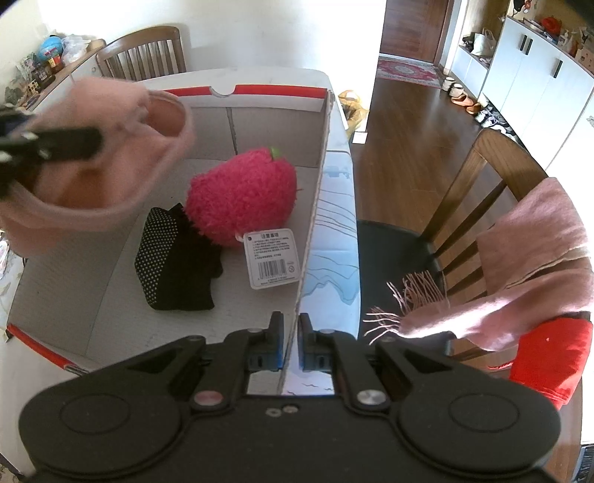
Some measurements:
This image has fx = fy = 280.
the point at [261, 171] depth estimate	0.207 meters
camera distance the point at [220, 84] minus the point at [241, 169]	0.243 meters
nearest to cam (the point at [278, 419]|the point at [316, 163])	the point at [278, 419]
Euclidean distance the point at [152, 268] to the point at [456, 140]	1.998 meters
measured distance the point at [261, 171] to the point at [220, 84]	0.373 meters
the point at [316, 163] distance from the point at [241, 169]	0.136 meters
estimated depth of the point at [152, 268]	0.226 meters
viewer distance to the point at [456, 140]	1.555 meters
